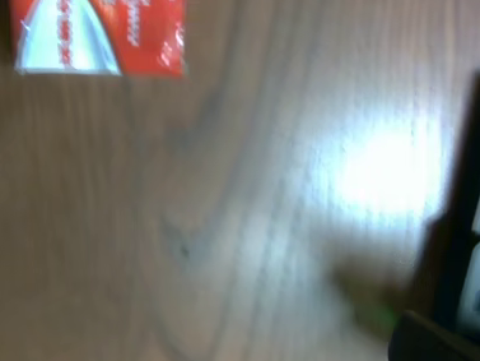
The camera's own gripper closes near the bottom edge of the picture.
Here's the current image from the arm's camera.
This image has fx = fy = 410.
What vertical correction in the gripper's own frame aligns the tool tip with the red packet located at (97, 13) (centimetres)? Up: 6.7 centimetres
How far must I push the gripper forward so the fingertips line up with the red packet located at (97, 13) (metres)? Around 0.149 metres
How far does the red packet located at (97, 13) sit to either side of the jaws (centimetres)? Left: 4.5 centimetres
